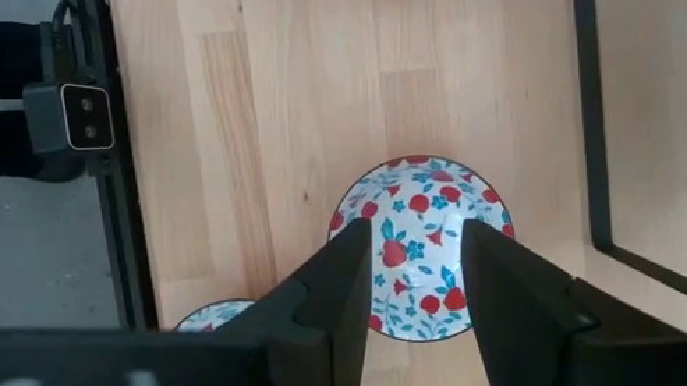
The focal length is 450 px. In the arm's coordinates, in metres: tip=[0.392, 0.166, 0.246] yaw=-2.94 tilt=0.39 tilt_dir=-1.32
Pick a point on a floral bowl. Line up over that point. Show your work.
Floral bowl: pixel (421, 193)
Spot straight below the gripper: (397, 206)
Error right in the image ~ 0.018 m
Error up in the image ~ 0.010 m
Image right, in the arm's axes = (cos(yaw), sin(yaw)) = (cos(-2.94), sin(-2.94)) = (-0.980, -0.200)
Image up, in the arm's axes = (-sin(yaw), cos(yaw)) = (0.200, -0.980)
Move = error right * image right + error up * image up = 0.018 * (-0.980, -0.200) + 0.010 * (0.200, -0.980) = (-0.016, -0.013) m
Target = tip + move = (0.392, 0.166) + (-0.016, -0.013) = (0.376, 0.153) m
Distance to move = sqrt((-0.016)**2 + (-0.013)**2) = 0.021 m
Lined up to begin with (within 0.02 m)? 0.021 >= 0.02, so no
